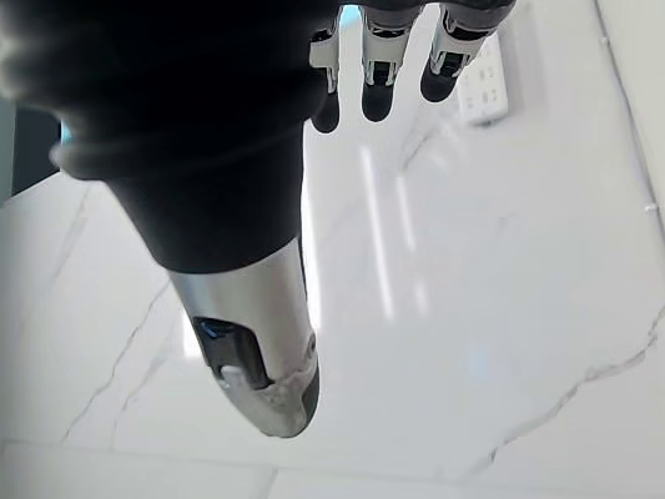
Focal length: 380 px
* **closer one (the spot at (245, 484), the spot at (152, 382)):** The spot at (245, 484).
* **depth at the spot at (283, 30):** 6 centimetres.
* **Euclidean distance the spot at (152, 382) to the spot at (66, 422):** 43 centimetres.
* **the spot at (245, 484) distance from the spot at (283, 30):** 92 centimetres.
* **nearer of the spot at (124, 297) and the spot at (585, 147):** The spot at (585, 147).
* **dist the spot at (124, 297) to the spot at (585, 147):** 112 centimetres.
